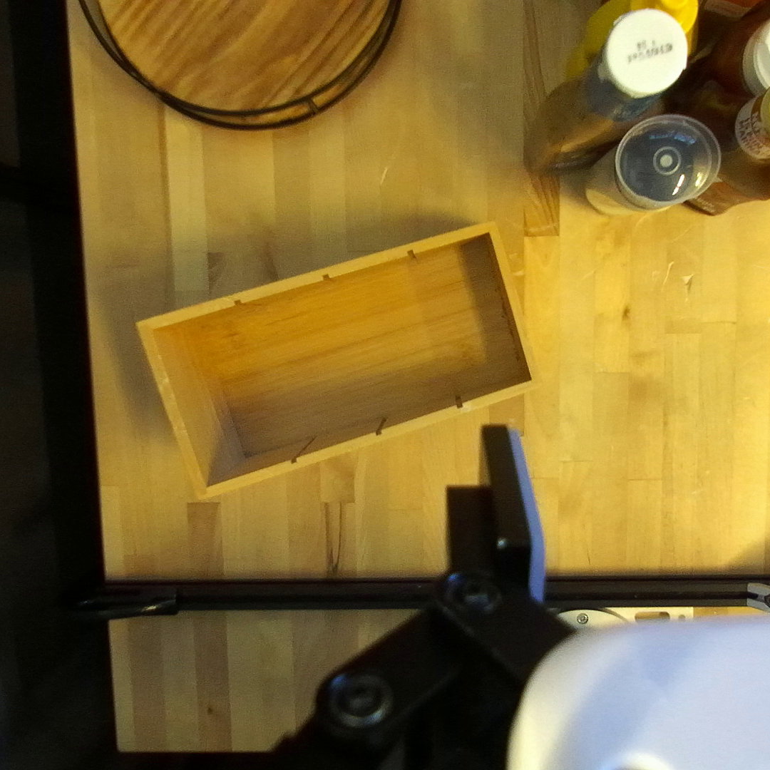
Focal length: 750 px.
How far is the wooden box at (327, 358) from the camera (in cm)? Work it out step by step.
Real size: about 26.7 cm
Edges: (167, 414), (508, 297)
Apparent size = sqrt((508 - 167)^2 + (414 - 297)^2) = 361 px
Distance from the camera = focal length * real size / apparent size = 750 * 26.7 / 361 = 55.5 cm
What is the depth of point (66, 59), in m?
0.603
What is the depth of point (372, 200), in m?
0.595
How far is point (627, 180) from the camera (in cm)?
46.6
